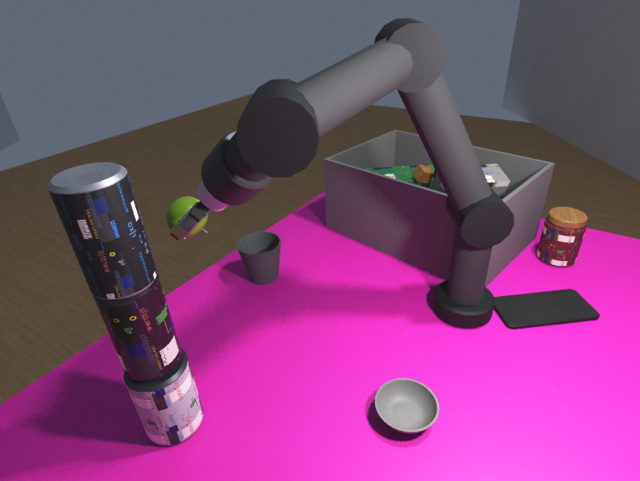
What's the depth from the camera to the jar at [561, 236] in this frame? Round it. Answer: 0.78 meters.
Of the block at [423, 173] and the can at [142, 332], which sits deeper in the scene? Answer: The block.
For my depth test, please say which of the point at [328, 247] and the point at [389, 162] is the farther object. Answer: The point at [389, 162].
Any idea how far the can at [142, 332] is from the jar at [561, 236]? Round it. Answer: 0.73 meters.
